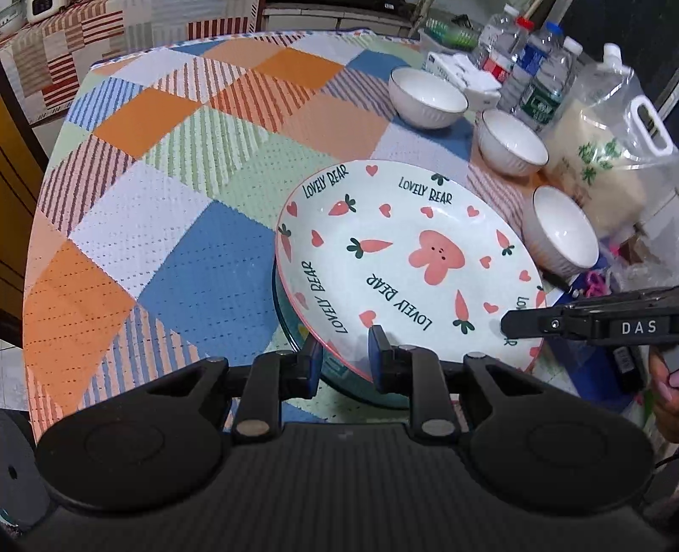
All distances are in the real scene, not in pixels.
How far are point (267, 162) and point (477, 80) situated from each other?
1.354 feet

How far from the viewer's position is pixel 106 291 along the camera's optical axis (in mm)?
219

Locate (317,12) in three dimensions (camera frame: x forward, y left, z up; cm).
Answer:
(104.8, 11.0, 107.6)

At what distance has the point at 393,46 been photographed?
583 mm

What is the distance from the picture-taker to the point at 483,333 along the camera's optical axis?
0.625 ft

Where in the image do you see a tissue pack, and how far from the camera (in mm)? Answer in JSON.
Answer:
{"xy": [463, 72], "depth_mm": 467}

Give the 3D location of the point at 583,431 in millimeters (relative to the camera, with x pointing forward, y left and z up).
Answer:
(46, -52, -37)

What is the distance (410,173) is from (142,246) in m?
0.24

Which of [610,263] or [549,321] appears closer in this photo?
[549,321]

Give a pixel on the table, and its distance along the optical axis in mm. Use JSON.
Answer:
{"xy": [161, 204], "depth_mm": 273}

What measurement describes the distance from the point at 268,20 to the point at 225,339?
52.74 inches

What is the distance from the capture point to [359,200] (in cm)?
23.5

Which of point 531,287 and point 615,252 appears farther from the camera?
point 615,252

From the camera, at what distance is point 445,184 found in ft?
0.82

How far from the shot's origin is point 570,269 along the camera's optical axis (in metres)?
0.28

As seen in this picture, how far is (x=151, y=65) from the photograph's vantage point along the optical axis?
1.300 ft

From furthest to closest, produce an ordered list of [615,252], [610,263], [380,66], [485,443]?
[380,66]
[615,252]
[610,263]
[485,443]

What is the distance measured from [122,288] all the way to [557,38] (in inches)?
27.12

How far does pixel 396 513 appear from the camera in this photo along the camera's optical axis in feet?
0.12
